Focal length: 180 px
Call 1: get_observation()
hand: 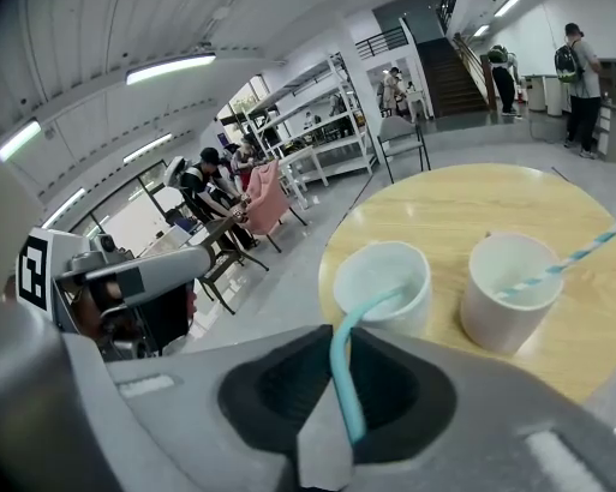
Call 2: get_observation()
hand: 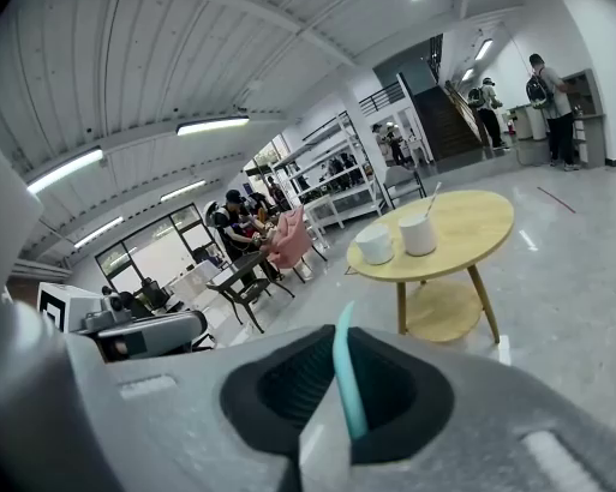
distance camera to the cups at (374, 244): 0.46 m.
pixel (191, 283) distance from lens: 3.27 m.
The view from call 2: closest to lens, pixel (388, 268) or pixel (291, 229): Pixel (388, 268).
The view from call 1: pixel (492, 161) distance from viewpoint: 1.39 m.
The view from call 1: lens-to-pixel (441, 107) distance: 3.04 m.
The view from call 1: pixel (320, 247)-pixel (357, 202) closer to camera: Pixel (320, 247).
